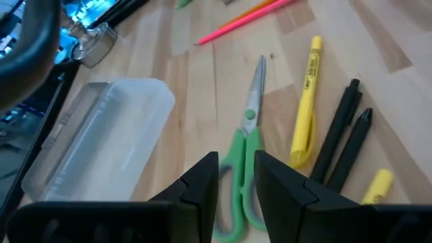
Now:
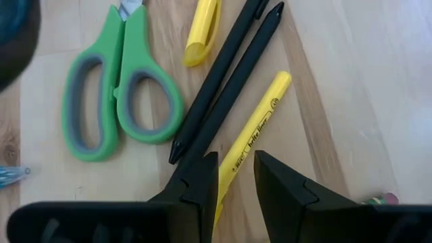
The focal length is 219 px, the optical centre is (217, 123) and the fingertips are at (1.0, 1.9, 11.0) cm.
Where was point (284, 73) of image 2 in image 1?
[384, 171]
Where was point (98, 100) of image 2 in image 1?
[229, 197]
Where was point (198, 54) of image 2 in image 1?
[300, 158]
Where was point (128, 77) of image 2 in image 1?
[250, 179]
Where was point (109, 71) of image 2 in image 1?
[236, 175]
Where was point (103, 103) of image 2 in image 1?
[233, 199]
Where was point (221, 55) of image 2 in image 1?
[320, 156]
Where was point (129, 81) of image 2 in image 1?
[250, 181]
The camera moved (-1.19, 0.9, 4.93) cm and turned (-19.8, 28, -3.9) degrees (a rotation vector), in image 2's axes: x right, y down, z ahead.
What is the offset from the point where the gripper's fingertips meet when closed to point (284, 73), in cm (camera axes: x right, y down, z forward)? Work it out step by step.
Match in image 1: (384, 171)
Lens distortion: small
Corrected for the turn = (384, 171) rotated by (19.8, -28, 3.9) degrees = (251, 97)
Disparity in x = 251 - 284 = -33 px
Pixels from centre = 251 - 217 = 34 px
Depth = (focal length * move right - pixels from centre * move ahead) / disparity = (219 * (-1.19) - 34 * 4.93) / (-33) = (-260.61 - 167.62) / (-33) = -428.23 / (-33) = 13.0 cm
Right of the camera = (x - centre x) * depth / focal length = (284 - 217) * 13.0 / 219 = 4.0 cm
Down from the camera = (y - centre y) * depth / focal length = (73 - 123) * 13.0 / 219 = -3.0 cm
Offset = (right, down, depth) - fingertips = (4.0, -3.0, 13.0) - (1.0, 1.9, 11.0) = (3.0, -4.9, 2.0) cm
Between the fingers? no
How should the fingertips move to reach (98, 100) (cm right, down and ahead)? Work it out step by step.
Match in image 1: (229, 197)
Lens distortion: small
Corrected for the turn = (229, 197) rotated by (19.8, -28, 3.9) degrees = (114, 117)
Disparity in y = 117 - 100 = 17 px
Pixels from centre = 117 - 123 = -6 px
Depth = (focal length * move down - pixels from centre * move ahead) / disparity = (219 * 0.9 - (-6) * 4.93) / 17 = (197.1 - (-29.58)) / 17 = 226.68 / 17 = 13.3 cm
Right of the camera = (x - centre x) * depth / focal length = (98 - 217) * 13.3 / 219 = -7.2 cm
Down from the camera = (y - centre y) * depth / focal length = (100 - 123) * 13.3 / 219 = -1.4 cm
Offset = (right, down, depth) - fingertips = (-7.2, -1.4, 13.3) - (1.0, 1.9, 11.0) = (-8.2, -3.3, 2.3) cm
Between the fingers? no
